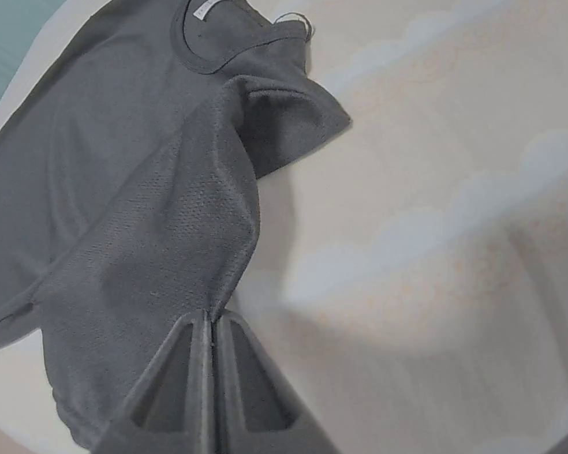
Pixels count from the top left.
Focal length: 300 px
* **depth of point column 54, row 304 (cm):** 14.2
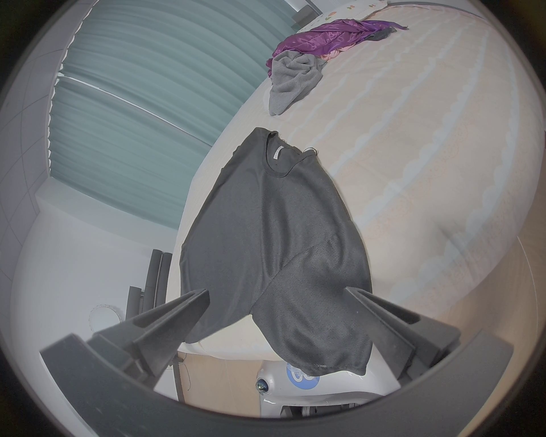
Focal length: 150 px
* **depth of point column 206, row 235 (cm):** 42.6
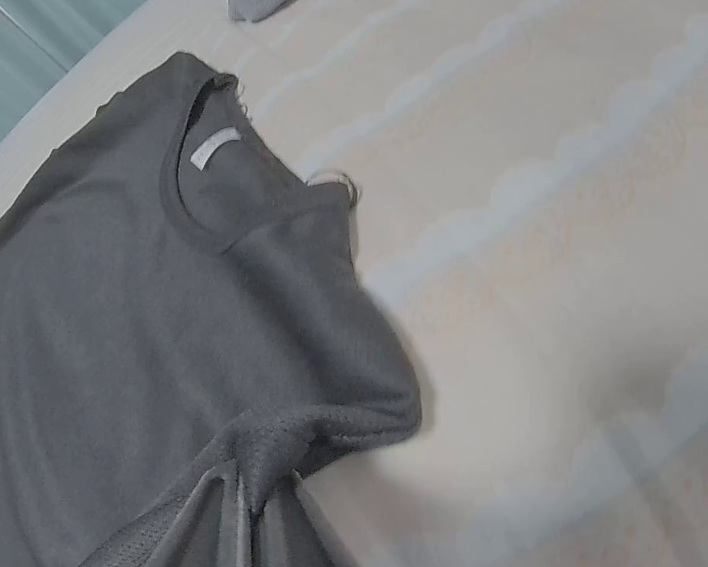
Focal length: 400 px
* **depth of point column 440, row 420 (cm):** 10.6
